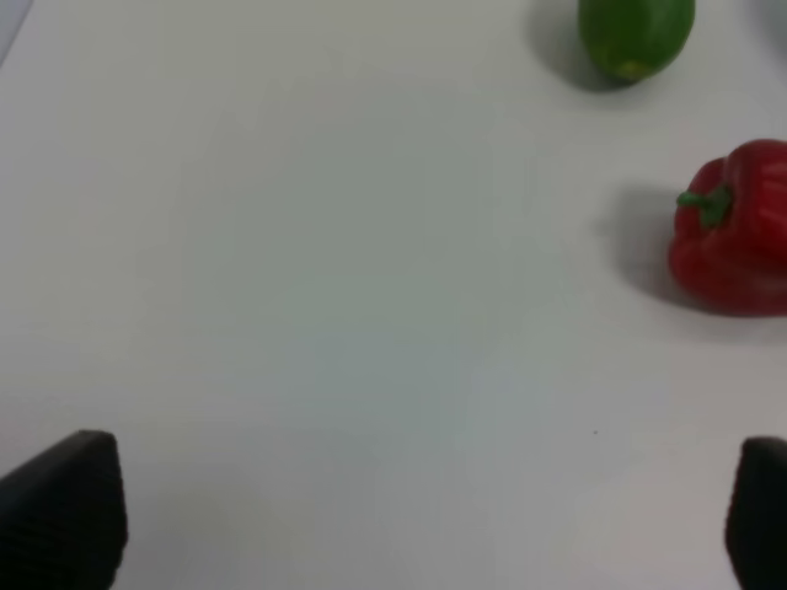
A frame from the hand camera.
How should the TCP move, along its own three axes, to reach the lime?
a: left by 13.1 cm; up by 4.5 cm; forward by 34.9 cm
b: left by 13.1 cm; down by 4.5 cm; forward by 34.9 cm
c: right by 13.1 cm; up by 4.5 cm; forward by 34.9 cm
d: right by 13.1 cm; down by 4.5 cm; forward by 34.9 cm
c
